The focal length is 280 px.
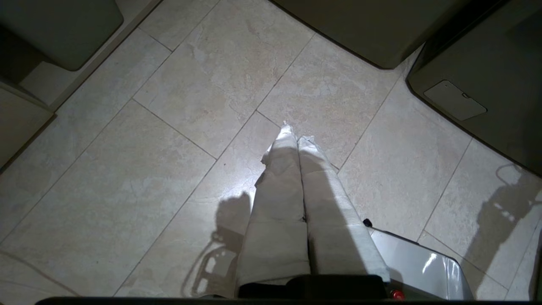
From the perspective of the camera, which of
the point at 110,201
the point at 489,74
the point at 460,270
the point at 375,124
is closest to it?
the point at 460,270

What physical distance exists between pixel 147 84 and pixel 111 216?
448 mm

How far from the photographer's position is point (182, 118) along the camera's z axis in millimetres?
937

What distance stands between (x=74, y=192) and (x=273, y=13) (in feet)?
3.055

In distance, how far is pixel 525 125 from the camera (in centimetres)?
81.9

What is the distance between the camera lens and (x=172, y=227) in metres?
0.865

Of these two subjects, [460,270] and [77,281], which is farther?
[77,281]

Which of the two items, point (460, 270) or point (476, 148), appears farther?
point (476, 148)

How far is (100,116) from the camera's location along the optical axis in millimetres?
914

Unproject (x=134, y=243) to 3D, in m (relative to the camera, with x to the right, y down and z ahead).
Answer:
(-0.414, 0.273, 0.846)

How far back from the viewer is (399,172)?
96.2cm

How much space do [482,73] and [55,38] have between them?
118.3cm

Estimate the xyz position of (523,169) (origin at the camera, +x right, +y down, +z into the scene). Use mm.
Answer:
(935, 55, 1001)

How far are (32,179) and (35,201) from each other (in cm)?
6.9

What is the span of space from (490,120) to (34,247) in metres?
1.475

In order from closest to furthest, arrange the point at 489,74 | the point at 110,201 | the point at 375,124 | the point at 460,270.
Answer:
the point at 460,270 → the point at 489,74 → the point at 110,201 → the point at 375,124

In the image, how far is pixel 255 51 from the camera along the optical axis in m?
1.015

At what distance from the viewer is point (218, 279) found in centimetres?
84.5

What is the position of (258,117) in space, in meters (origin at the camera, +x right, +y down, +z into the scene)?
(-0.037, -0.128, 0.962)

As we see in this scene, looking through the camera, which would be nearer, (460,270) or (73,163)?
(460,270)

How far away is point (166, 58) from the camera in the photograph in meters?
0.977

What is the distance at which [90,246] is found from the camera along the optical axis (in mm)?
834

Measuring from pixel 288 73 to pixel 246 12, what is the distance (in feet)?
0.958
